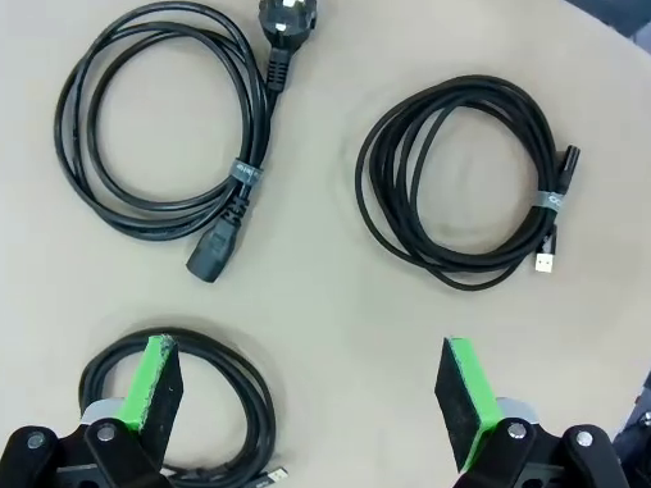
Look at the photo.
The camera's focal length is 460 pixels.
What's the z-distance of the spot at pixel (265,145) from the camera? Tell me briefly. Roughly 29.0 cm.
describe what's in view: Three coiled black cables lie on a pale surface, with two black gripper fingers with green pads reaching in from the bottom.
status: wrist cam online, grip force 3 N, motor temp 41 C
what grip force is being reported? The reported grip force is 3 N.
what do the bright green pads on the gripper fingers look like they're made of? foam or soft rubber
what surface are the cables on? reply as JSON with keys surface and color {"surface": "tabletop", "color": "beige"}
